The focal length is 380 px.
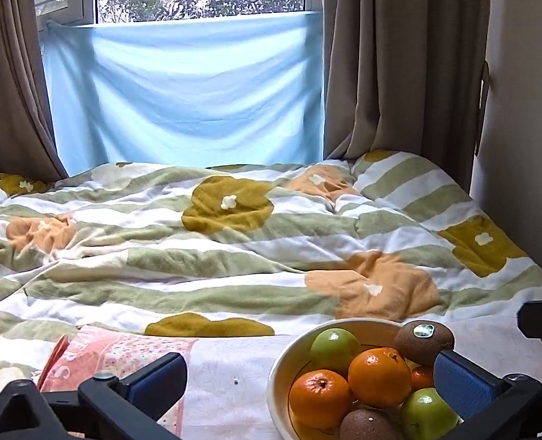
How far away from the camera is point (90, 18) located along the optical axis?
1318 millimetres

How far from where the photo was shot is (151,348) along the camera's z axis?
0.438 meters

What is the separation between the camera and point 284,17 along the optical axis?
136.4 centimetres

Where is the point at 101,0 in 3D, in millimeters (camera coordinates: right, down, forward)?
(-724, -936, 1311)

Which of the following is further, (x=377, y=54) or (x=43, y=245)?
(x=377, y=54)

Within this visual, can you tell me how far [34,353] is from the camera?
0.663 m

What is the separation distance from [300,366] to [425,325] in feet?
0.460

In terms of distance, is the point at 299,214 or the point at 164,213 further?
the point at 164,213

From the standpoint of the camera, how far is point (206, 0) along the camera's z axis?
1.351 metres

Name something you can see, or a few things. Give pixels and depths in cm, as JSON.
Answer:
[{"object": "sticker", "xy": [424, 335], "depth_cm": 35.1}, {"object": "cream bowl", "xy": [276, 392], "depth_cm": 34.3}]

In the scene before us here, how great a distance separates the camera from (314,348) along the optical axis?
37.3cm

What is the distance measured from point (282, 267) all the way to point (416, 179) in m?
0.556

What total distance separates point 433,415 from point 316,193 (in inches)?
35.94

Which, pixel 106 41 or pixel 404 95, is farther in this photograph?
pixel 106 41

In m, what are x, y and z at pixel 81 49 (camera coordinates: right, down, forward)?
(-0.806, -0.734, 1.365)

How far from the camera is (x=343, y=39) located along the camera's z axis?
1.189 meters

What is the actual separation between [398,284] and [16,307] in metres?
0.913

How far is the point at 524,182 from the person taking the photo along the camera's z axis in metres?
1.092
